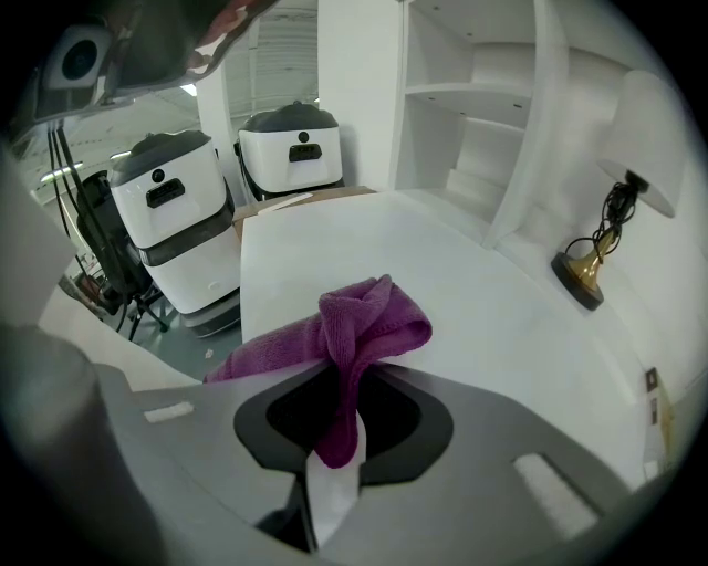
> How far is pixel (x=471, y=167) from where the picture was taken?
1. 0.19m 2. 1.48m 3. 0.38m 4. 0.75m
3
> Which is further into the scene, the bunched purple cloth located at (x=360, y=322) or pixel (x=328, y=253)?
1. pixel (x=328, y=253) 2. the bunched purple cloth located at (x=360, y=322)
1
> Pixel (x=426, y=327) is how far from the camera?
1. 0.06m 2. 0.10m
2
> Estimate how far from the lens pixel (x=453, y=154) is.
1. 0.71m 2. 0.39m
2
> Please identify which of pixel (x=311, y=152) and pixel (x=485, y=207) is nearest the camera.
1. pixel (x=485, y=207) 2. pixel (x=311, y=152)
1
